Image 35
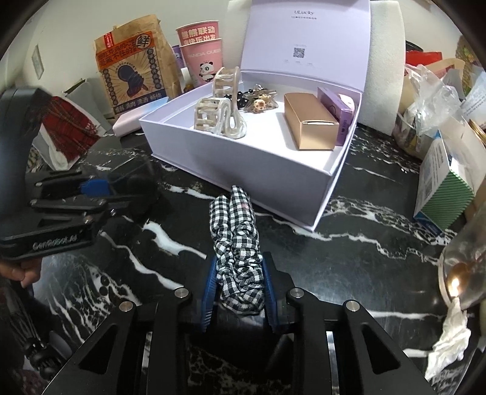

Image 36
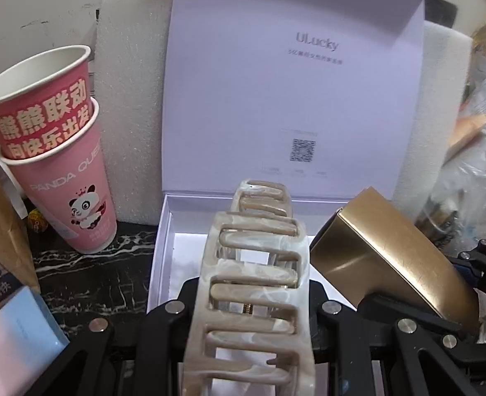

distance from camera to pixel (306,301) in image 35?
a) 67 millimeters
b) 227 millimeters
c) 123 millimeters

a) 67 millimeters

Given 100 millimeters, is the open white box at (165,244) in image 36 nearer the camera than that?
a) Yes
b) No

b) No

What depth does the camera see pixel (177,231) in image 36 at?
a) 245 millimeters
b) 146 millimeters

a) 245 millimeters

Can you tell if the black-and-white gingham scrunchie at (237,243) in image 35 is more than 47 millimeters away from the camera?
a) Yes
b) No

a) Yes

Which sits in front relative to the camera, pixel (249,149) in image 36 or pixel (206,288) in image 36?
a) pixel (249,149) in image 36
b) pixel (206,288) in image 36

b) pixel (206,288) in image 36

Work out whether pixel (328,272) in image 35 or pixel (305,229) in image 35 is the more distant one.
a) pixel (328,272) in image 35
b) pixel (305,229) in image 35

b) pixel (305,229) in image 35

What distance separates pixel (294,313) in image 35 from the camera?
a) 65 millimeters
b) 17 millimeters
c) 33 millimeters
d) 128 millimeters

a) 65 millimeters

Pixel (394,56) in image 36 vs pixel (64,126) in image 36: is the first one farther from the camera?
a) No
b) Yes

b) Yes

